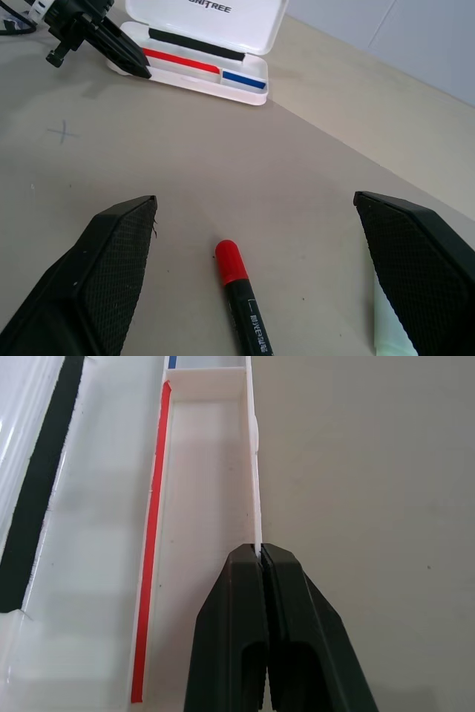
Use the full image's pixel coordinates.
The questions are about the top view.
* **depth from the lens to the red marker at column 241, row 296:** 183 mm
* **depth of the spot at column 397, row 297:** 76 mm
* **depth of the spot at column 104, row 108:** 292 mm
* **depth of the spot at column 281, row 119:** 372 mm
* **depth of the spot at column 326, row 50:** 612 mm
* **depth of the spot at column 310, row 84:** 469 mm
